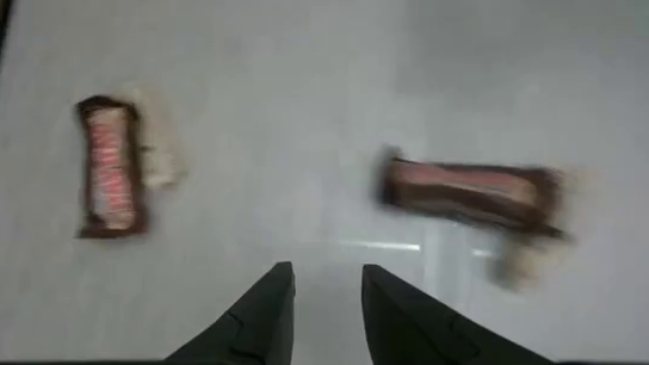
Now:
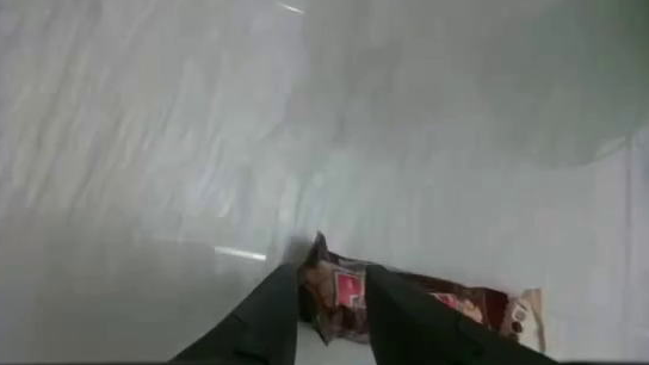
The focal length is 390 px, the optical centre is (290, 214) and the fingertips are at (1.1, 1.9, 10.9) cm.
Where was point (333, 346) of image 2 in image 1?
[425, 219]
